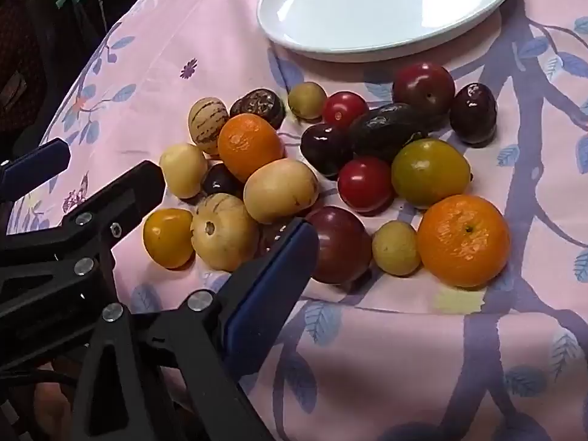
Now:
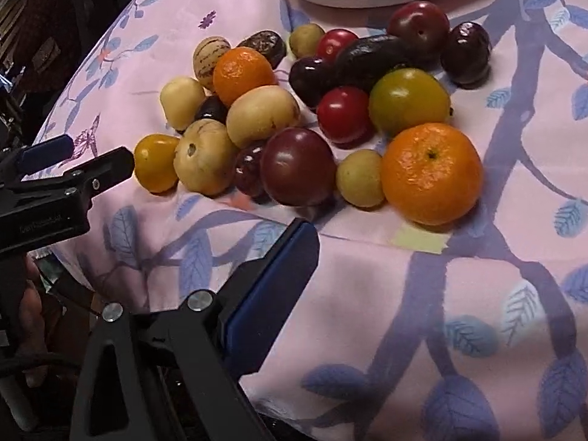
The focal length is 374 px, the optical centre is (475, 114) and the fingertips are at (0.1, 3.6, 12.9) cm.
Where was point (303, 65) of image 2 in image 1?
[314, 135]
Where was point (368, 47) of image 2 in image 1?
[385, 119]
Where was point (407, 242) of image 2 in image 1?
[447, 304]
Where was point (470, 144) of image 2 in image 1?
[496, 211]
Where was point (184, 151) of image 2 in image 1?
[202, 230]
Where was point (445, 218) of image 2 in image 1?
[482, 280]
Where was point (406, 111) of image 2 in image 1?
[432, 184]
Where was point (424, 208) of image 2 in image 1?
[464, 276]
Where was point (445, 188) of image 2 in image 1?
[483, 257]
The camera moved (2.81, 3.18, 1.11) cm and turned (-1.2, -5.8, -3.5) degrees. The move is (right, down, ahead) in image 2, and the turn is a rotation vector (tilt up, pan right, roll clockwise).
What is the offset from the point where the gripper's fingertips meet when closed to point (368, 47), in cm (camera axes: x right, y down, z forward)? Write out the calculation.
Same point in image 1: (385, 119)
Lens distortion: small
With the camera's turn undone = (385, 119) rotated by (1.2, 5.8, 3.5) degrees = (424, 107)
Shift in y = 107 - 47 = 60 px
Pixels from centre = 107 - 114 = -7 px
Depth = (focal length * move down - pixels from centre * move ahead) / shift = (374 * 3.18 - (-7) * 1.11) / 60 = (1189.32 - (-7.77)) / 60 = 1197.09 / 60 = 20.0 cm
Right of the camera ≈ -5.9 cm
Down from the camera ≈ -3.7 cm
Offset = (right, down, depth) - fingertips = (-5.9, -3.7, 20.0) - (0.1, 3.6, 12.9) = (-6.0, -7.3, 7.1) cm
Is that point where the fingertips would close? no
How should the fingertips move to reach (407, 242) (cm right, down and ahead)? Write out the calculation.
Same point in image 1: (447, 304)
Lens distortion: large, but it mostly cancels out here
With the camera's turn undone = (447, 304) rotated by (1.2, 5.8, 3.5) degrees = (474, 293)
Shift in x = 474 - 407 = 67 px
Pixels from centre = 474 - 475 = -1 px
Depth = (focal length * move right - pixels from centre * move ahead) / shift = (374 * 2.81 - (-1) * 1.11) / 67 = (1050.94 - (-1.11)) / 67 = 1052.05 / 67 = 15.7 cm
Right of the camera ≈ -3.0 cm
Down from the camera ≈ 5.7 cm
Offset = (right, down, depth) - fingertips = (-3.0, 5.7, 15.7) - (0.1, 3.6, 12.9) = (-3.1, 2.1, 2.8) cm
Is that point where the fingertips would close? no
